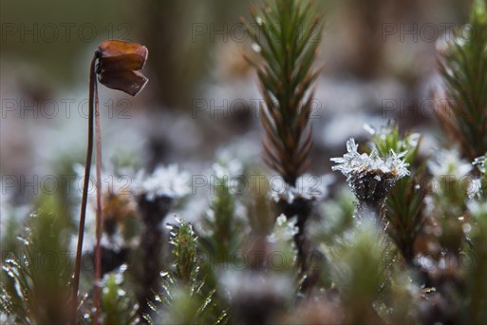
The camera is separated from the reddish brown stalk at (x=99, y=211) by 11.6 centimeters.
